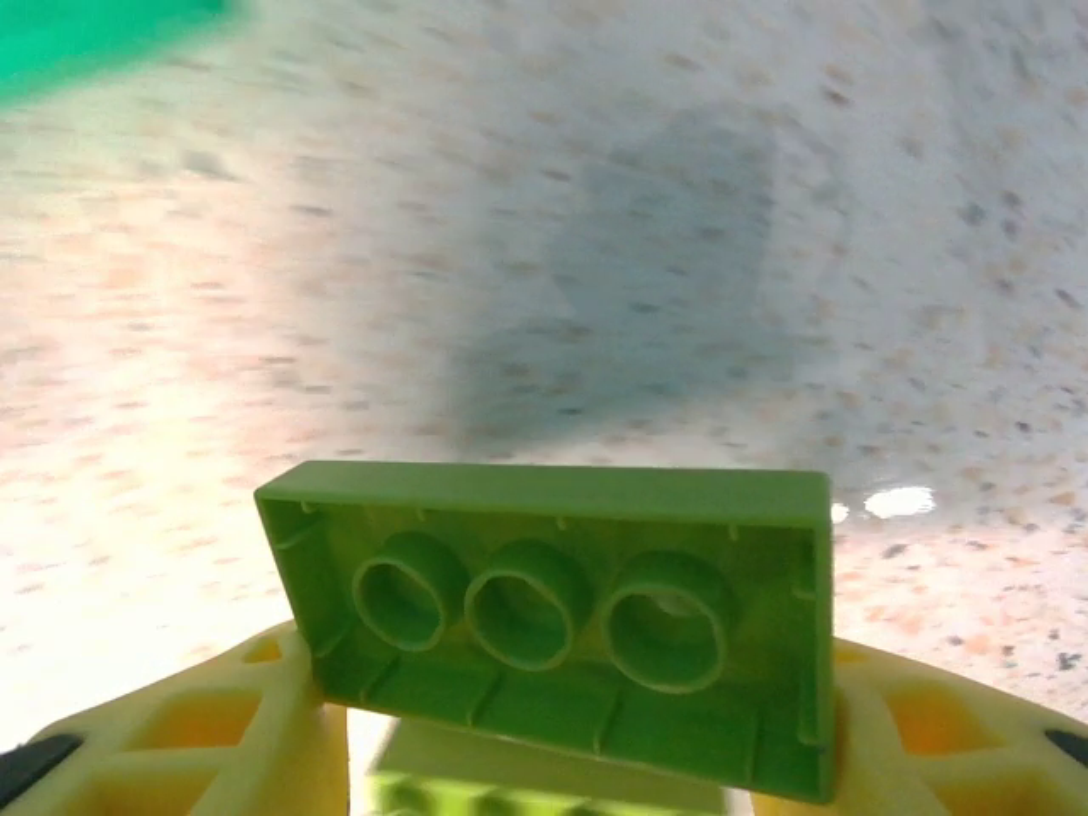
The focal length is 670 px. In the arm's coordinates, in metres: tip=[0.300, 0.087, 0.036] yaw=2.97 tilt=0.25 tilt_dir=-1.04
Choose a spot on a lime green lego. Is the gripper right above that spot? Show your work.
Lime green lego: at (609, 612)
Where the gripper would land: (556, 662)
Offset right in the image ≈ 0.009 m
Offset up in the image ≈ 0.018 m
Image right, in the arm's axes = (cos(yaw), sin(yaw)) = (cos(2.97), sin(2.97)) = (-0.985, 0.171)
Image up, in the arm's axes = (-sin(yaw), cos(yaw)) = (-0.171, -0.985)
Move = offset right * image right + offset up * image up = 0.009 * (-0.985, 0.171) + 0.018 * (-0.171, -0.985) = (-0.012, -0.016) m
Target = tip + move = (0.300, 0.087) + (-0.012, -0.016) = (0.288, 0.071) m
Length of the move = sqrt((-0.012)^2 + (-0.016)^2) = 0.02000 m
Lined up (within 0.02 m)? 0.02000 >= 0.02, so no
